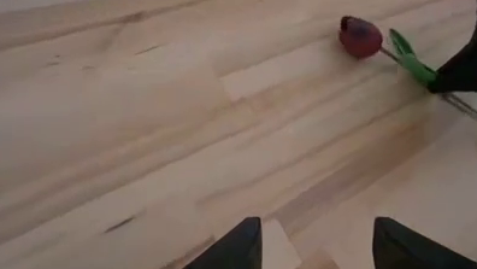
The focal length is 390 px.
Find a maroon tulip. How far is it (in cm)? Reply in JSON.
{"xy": [360, 36], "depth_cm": 37.8}
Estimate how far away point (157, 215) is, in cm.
26.6
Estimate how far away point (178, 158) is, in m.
0.285
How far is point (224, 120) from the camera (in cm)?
31.1
